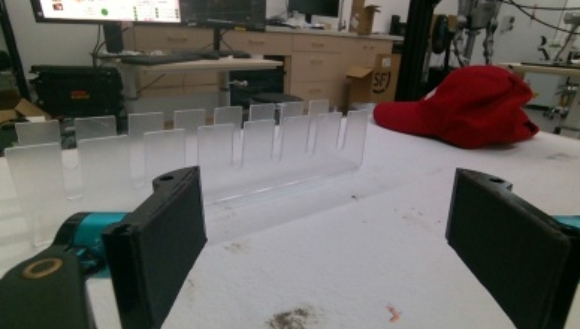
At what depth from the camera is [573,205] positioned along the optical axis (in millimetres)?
303

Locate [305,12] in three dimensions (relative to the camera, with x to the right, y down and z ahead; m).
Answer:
(0.150, -1.436, 3.089)

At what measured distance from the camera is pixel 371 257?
218 millimetres

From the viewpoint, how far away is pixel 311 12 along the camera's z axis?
122.74 inches

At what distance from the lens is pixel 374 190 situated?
12.45 inches

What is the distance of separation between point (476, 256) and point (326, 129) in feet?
0.800

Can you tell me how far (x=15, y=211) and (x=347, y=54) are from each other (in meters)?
3.289

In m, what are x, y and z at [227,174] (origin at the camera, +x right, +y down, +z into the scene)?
(-0.053, 0.008, 0.277)

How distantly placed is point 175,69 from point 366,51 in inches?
95.96

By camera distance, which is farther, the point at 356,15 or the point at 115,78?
the point at 356,15

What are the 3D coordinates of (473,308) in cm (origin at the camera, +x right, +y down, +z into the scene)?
(10.3, 8.1, 17.8)

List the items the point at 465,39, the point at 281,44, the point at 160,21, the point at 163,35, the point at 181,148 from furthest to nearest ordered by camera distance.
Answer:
the point at 465,39, the point at 281,44, the point at 163,35, the point at 160,21, the point at 181,148

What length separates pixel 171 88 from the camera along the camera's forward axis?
7.032ft

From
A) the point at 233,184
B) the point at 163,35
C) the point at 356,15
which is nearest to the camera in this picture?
the point at 233,184

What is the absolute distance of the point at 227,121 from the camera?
321 millimetres

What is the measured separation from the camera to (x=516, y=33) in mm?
3622

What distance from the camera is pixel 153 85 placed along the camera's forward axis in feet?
6.888

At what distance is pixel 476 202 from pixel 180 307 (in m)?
0.153

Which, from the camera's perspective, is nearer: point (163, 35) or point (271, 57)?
point (163, 35)

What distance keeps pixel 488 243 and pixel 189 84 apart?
2284 mm

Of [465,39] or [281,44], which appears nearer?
[281,44]

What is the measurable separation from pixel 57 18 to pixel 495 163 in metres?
1.685

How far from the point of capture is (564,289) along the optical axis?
6.2 cm
